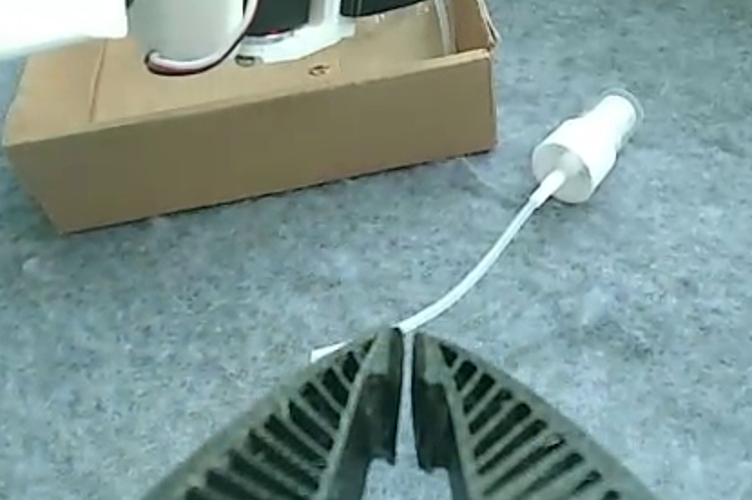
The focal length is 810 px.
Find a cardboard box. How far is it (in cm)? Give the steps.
Pixel: (113, 144)
Edge pixels: (6, 152), (492, 58)
Span in pixels = sqrt((492 - 6)^2 + (152 - 58)^2) = 495 px
Physical span: about 14.8 cm
Depth = focal length * physical span / span in pixels = 810 * 14.8 / 495 = 24.2 cm
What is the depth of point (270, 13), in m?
0.19
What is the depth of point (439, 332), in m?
0.23
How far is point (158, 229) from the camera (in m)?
0.27
